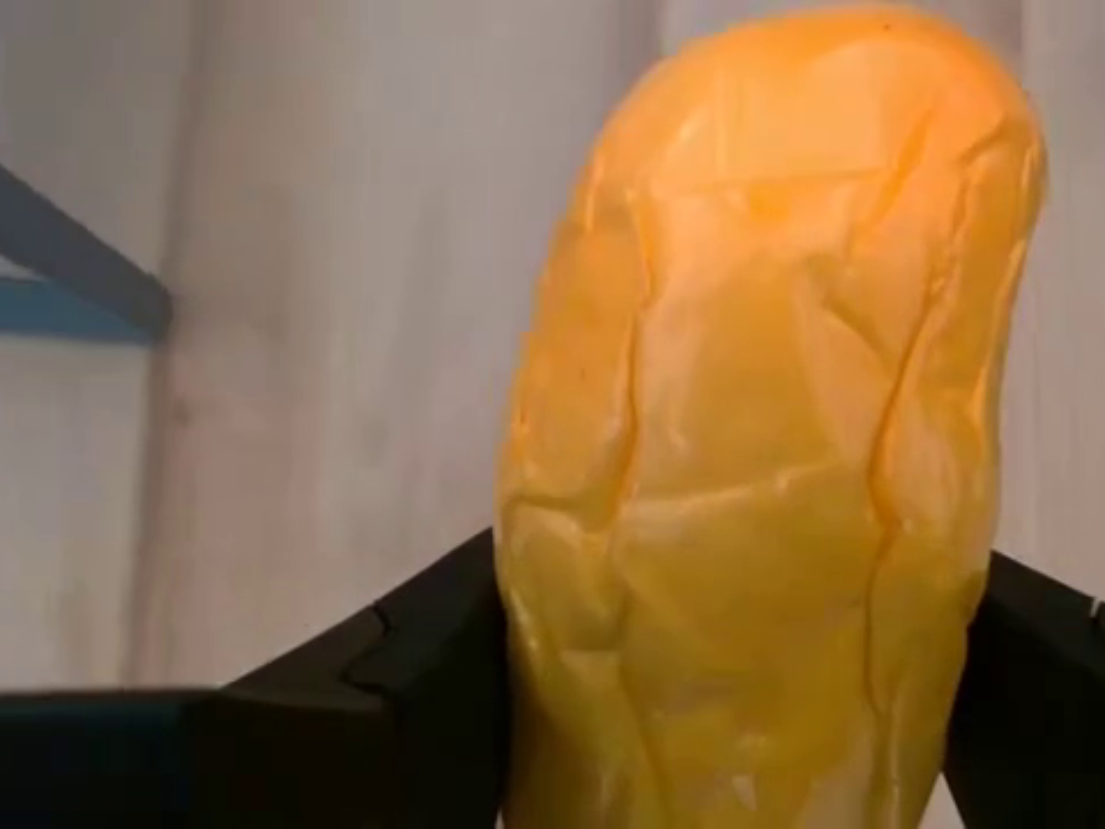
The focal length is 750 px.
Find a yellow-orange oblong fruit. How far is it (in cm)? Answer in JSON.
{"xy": [749, 482], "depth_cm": 6.8}
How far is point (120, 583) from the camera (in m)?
0.196
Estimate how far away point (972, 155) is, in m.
0.072
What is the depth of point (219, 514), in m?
0.203
